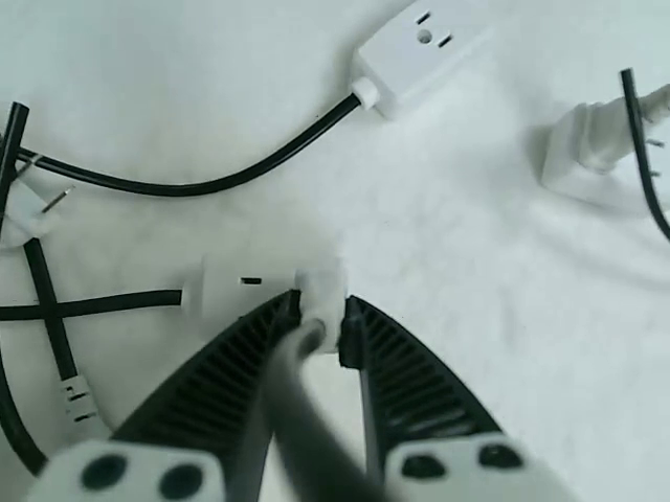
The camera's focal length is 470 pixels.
how far away is the small white plug at (x=321, y=296) from the camera in this shot
Report lengths in meters.
0.129 meters.
Which is at less depth: the white inline socket at (x=232, y=290) or the point at (x=554, y=45)?
The white inline socket at (x=232, y=290).
Check if the point at (x=586, y=427) is closer to camera than the point at (x=252, y=390). True or false?
False.
